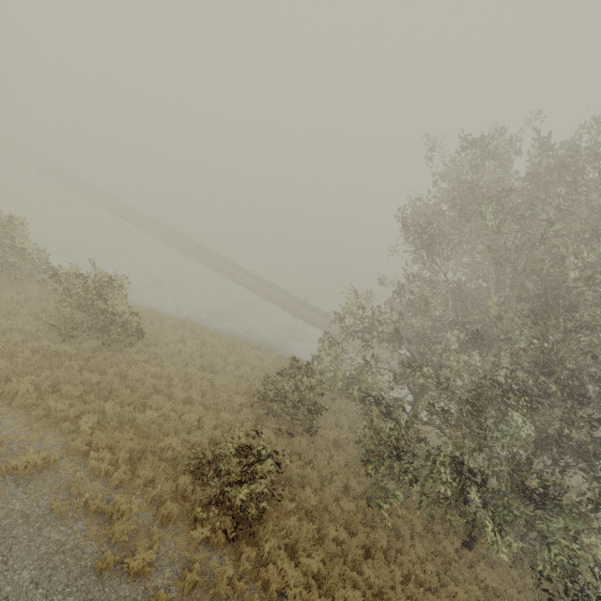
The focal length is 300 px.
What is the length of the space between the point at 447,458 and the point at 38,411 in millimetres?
11574

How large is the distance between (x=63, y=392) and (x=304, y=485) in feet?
28.2

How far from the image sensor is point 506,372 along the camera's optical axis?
8.27 m

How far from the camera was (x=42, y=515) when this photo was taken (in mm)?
6504

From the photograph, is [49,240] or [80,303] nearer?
[80,303]

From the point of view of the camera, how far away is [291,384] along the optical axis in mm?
12758

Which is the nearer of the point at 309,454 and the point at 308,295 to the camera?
the point at 309,454

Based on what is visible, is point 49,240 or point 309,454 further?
point 49,240

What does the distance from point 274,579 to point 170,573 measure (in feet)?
7.91

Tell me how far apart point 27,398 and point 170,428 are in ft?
13.3

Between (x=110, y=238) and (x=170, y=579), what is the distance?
27.8m

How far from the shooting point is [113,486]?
758cm

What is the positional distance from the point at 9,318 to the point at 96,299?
323cm

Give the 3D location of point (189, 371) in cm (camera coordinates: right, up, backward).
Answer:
(-495, -316, -1338)

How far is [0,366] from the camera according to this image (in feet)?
29.7

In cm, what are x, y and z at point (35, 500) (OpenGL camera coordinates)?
(-590, -444, -668)

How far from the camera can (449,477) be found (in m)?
8.23

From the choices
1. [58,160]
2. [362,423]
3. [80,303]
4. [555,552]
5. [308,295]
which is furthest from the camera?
[58,160]

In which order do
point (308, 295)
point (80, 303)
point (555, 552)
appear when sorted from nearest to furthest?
point (555, 552) → point (80, 303) → point (308, 295)

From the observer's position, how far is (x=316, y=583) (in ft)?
25.8

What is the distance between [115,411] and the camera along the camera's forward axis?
9633 mm

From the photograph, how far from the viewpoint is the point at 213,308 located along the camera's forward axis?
2305 cm
